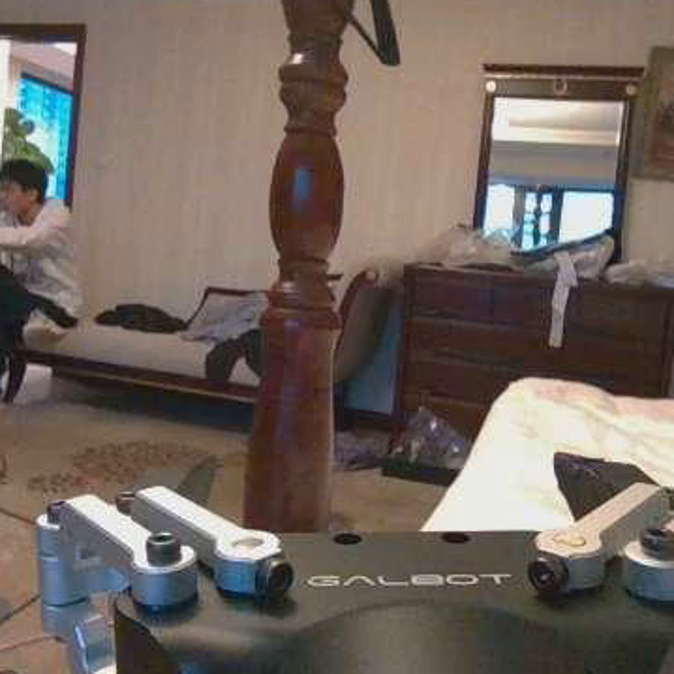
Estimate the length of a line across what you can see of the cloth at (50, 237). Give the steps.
Actual size ≈ 39.2 cm
Edges: (17, 276), (70, 216)
Apparent size = √((70 − 17)² + (276 − 216)²) = 80 px
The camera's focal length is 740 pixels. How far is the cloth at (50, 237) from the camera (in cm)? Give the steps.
Distance = focal length × actual size / apparent size = 740 × 39.2 / 80 = 362.6 cm
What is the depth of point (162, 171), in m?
4.285
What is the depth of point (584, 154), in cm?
359.9
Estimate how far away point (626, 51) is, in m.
3.558
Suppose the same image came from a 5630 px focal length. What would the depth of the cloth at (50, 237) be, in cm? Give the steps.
Distance = focal length × actual size / apparent size = 5630 × 39.2 / 80 = 2758.7 cm
